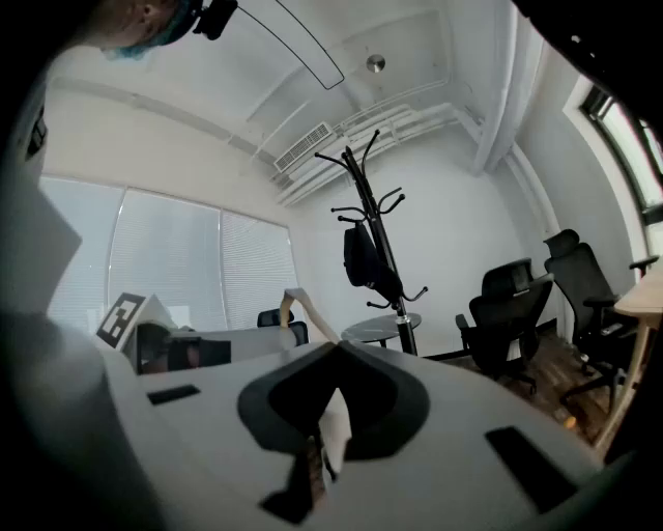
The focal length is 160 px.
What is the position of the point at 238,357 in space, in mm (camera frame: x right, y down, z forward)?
(-66, 64, 88)

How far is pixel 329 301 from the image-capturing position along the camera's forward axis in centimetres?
233.0

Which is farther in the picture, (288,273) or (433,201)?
(288,273)

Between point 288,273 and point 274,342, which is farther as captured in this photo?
point 288,273

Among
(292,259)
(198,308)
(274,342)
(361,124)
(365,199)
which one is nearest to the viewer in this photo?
(274,342)

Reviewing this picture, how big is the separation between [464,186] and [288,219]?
8.385 ft

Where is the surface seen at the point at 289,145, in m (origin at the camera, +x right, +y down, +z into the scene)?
(-0.713, -1.849, 2.071)

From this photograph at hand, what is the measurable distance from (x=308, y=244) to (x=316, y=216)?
1.617 feet

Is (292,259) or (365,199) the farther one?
(292,259)

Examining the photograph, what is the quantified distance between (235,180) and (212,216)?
2.314 ft

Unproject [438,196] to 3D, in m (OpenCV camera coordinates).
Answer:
(1.246, -0.803, 1.597)

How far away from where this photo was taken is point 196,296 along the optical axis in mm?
1192

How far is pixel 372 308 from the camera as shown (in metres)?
1.998

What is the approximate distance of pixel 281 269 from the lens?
2129 millimetres

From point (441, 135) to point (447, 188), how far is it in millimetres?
851

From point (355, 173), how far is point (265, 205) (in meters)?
2.042

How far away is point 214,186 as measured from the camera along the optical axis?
158.2 cm

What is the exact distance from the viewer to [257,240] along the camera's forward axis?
194.0 centimetres

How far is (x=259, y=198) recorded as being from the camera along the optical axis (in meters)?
2.127

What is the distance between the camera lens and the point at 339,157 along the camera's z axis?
181.3cm

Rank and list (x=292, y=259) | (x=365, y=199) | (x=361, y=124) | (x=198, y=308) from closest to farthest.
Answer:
(x=365, y=199) < (x=198, y=308) < (x=361, y=124) < (x=292, y=259)

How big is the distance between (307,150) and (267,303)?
1.962 metres

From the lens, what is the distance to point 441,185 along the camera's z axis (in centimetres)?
157.3
